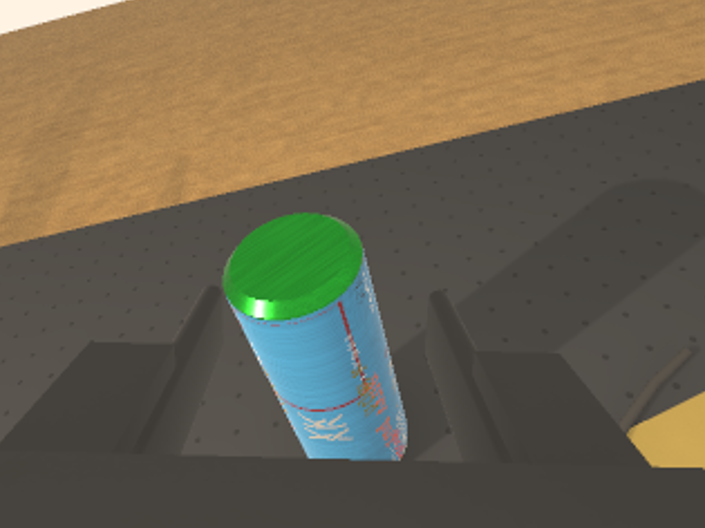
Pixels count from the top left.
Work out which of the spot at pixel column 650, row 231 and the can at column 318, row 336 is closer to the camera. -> can at column 318, row 336
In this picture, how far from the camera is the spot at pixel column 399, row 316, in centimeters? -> 33
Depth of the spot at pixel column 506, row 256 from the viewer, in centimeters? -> 35
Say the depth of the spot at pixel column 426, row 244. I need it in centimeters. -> 37
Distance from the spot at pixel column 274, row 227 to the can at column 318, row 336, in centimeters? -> 5
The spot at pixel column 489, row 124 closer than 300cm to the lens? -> Yes.
